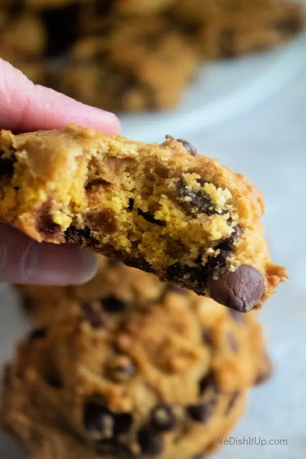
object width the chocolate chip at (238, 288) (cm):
1.0
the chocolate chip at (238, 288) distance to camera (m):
0.132
